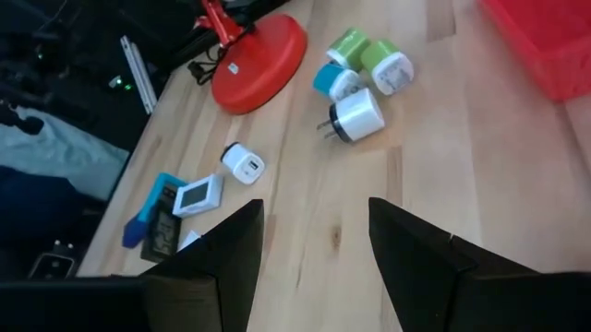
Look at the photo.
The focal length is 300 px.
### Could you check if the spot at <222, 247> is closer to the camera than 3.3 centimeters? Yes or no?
no

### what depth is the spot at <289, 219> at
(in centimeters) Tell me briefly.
The spot at <289, 219> has a depth from the camera of 25.4 centimeters.

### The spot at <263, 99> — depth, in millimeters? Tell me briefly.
The spot at <263, 99> appears at a camera distance of 356 millimeters.

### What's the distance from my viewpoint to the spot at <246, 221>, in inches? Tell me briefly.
The camera sees the spot at <246, 221> at a depth of 3.4 inches.

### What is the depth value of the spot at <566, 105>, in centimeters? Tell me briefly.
Seen from the camera, the spot at <566, 105> lies at a depth of 17.0 centimeters.

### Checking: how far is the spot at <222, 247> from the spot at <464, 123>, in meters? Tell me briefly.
Going straight from the spot at <222, 247> to the spot at <464, 123> covers 0.192 meters.

